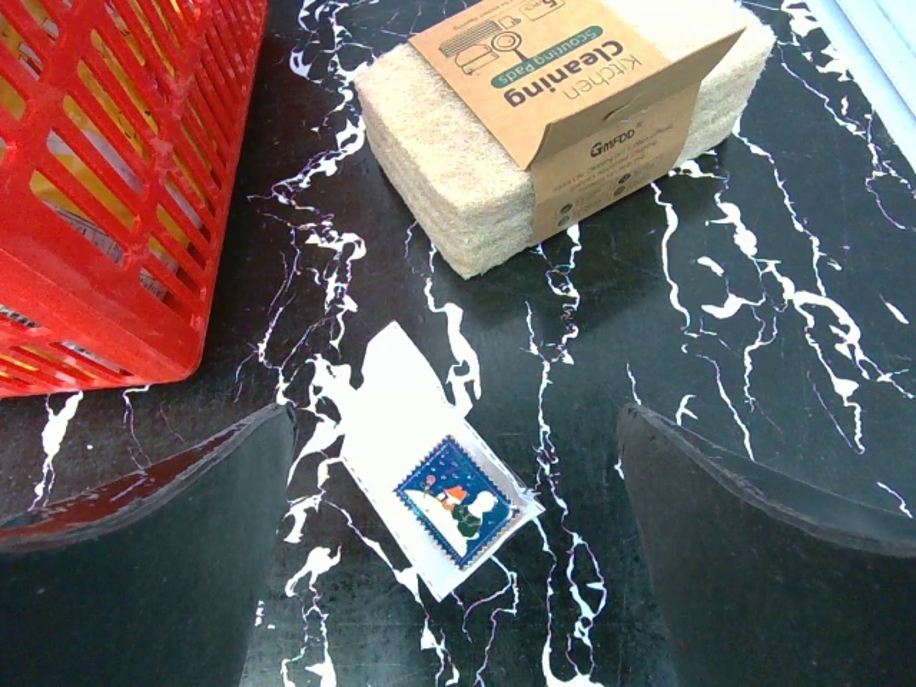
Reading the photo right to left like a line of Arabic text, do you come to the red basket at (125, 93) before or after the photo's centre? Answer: after
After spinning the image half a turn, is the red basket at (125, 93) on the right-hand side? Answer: yes
